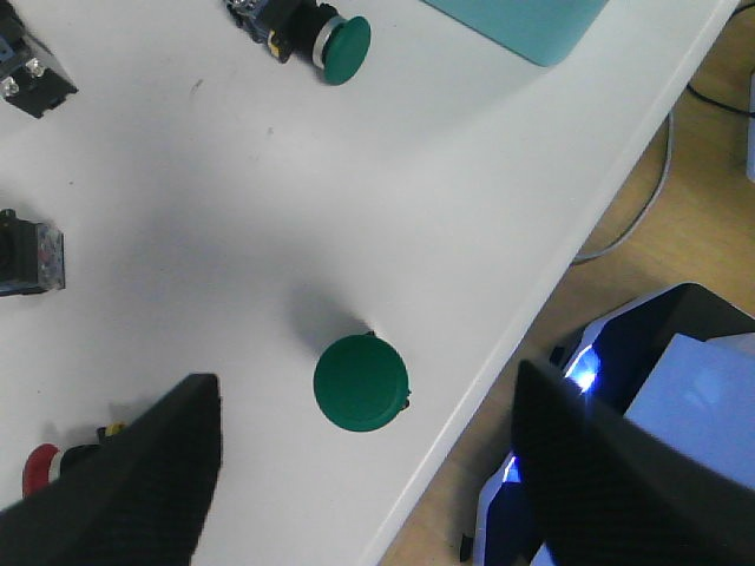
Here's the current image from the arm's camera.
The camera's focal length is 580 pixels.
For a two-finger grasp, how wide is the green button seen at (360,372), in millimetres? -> 37 millimetres
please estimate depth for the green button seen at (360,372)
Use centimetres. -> 23.0 centimetres
